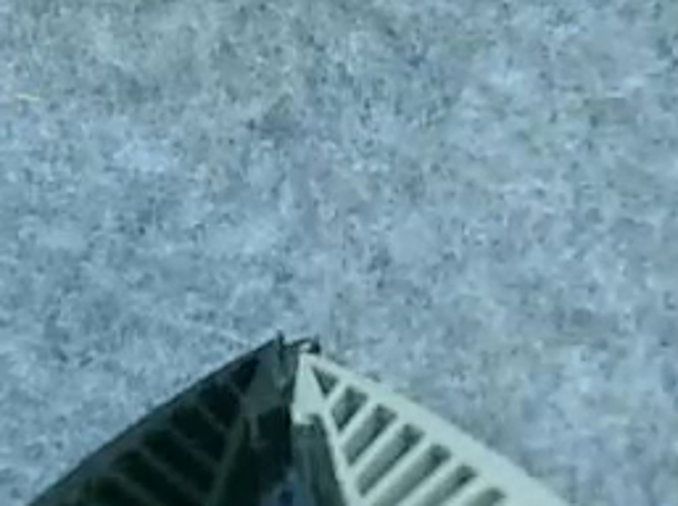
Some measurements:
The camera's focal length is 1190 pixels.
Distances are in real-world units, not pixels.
straight-line distance pixel <518, 233> to pixel <631, 264>:
13 millimeters
depth reading for pixel <631, 264>:
132 millimeters
pixel <473, 370>–pixel <135, 159> distance:
45 millimeters
pixel <339, 98> → pixel <375, 333> length:
27 millimeters
depth reading for pixel <135, 159>:
136 millimeters
pixel <339, 98> depth from viewpoint:
134 millimeters
distance from camera to pixel <22, 38>:
137 millimeters
pixel <518, 233> z distance from camera:
133 millimeters
